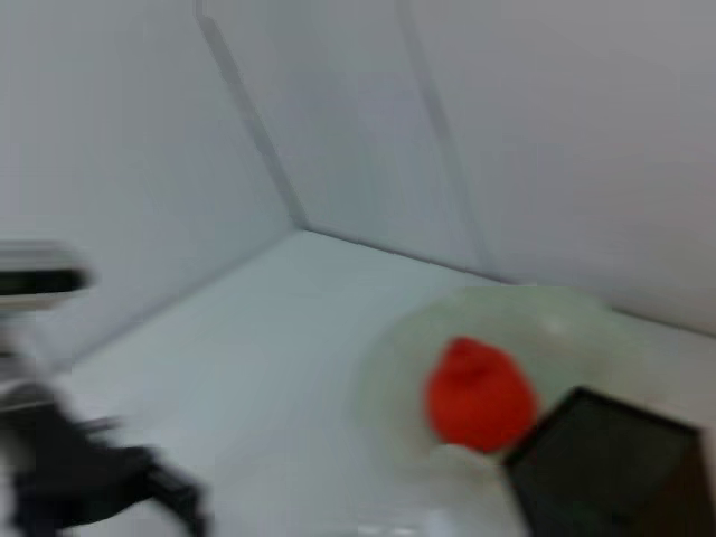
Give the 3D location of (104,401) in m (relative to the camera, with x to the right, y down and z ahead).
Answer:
(-0.306, 0.154, 0.801)

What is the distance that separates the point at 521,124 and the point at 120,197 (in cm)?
57.0

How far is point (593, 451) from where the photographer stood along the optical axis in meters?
0.344

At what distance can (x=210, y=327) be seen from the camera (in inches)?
34.43

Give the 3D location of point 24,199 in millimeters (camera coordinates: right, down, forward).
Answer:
(-424, -88, 850)

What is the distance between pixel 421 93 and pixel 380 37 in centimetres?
6.7

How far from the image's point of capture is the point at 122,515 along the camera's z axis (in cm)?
59.6

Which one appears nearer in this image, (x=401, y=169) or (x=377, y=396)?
(x=377, y=396)

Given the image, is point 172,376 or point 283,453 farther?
point 172,376

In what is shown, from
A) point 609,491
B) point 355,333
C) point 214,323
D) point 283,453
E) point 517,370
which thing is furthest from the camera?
point 214,323

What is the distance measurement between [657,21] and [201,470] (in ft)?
1.681

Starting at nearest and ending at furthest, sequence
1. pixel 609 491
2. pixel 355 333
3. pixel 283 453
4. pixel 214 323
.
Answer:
1. pixel 609 491
2. pixel 283 453
3. pixel 355 333
4. pixel 214 323

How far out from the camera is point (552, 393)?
1.782 ft

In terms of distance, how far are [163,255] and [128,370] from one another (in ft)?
0.614

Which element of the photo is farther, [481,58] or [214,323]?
[214,323]

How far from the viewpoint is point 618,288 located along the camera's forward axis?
0.601 meters

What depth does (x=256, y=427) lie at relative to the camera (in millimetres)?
646

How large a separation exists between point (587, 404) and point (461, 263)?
16.01 inches

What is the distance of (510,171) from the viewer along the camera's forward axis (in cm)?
62.5

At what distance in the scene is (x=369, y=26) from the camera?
66.3 centimetres

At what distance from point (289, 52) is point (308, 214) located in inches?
10.93

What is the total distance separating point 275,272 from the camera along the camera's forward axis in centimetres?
96.0

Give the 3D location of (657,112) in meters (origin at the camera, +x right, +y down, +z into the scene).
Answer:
(0.204, -0.110, 0.478)
